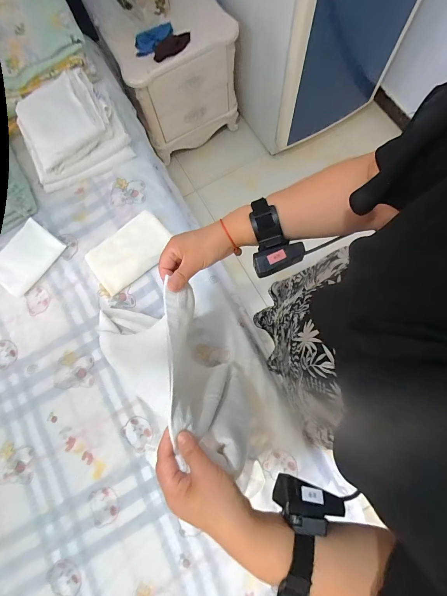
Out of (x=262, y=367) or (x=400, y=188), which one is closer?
(x=400, y=188)

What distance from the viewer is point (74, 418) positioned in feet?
2.54

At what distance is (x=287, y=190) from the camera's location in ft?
1.21

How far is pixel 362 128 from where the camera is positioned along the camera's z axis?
1336mm

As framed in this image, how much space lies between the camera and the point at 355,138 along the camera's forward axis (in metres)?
1.36

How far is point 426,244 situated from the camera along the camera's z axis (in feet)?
1.06

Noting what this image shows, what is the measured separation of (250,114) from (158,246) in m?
1.10

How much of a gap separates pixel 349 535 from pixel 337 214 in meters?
0.35

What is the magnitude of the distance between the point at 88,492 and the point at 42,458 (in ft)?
0.51

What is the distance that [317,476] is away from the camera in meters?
0.71

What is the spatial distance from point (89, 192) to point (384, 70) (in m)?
1.33

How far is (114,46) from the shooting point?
1046 mm

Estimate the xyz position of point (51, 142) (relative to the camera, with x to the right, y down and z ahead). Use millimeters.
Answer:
(-510, -461, 847)

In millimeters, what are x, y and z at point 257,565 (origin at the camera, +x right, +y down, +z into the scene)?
(33, 257, 274)

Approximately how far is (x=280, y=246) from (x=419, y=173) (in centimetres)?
16.5

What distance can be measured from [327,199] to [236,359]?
0.52 metres

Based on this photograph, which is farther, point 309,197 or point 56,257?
point 56,257

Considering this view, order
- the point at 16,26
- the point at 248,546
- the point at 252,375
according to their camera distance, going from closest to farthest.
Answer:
the point at 248,546 → the point at 252,375 → the point at 16,26

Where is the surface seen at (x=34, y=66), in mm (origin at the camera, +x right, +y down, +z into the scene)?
(-573, -703, 867)

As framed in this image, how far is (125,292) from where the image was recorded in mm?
844

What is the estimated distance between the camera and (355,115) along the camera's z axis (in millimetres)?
1334

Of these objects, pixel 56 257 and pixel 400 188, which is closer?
pixel 400 188

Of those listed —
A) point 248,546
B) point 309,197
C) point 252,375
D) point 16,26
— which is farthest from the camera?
point 16,26
